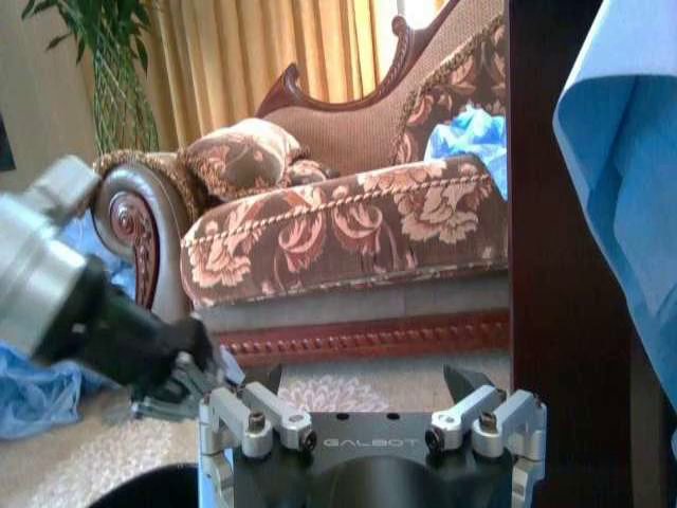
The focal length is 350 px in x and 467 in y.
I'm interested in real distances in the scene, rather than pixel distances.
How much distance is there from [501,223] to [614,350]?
331 mm

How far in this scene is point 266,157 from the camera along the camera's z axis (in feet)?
3.850

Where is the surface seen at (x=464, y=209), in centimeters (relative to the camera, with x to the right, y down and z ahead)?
(30.1, -9.3, 84.0)

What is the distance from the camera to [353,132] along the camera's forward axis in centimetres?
171.8

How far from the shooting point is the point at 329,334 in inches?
40.30

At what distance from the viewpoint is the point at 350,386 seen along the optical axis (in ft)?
3.482

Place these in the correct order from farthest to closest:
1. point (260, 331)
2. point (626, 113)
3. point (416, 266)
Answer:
1. point (260, 331)
2. point (416, 266)
3. point (626, 113)

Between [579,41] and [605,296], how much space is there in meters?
0.291

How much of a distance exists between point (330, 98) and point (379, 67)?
37.8 centimetres

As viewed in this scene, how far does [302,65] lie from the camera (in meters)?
2.469

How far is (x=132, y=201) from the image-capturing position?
41.44 inches

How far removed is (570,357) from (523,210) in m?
0.202

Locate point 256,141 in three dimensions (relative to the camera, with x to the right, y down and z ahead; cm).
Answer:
(-29.7, -30.8, 119.0)

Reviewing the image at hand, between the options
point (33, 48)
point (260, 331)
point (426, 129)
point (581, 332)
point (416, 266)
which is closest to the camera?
point (581, 332)

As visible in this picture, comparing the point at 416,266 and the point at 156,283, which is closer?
the point at 416,266

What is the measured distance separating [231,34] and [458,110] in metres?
1.826

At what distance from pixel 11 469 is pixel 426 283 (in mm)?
1237

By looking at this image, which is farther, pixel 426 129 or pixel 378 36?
pixel 378 36

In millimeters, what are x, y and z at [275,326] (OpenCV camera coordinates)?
(-206, 155, 1063)

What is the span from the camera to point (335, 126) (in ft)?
5.719

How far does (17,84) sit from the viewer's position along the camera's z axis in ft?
6.683

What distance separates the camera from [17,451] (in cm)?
103.4

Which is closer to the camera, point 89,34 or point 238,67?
point 89,34
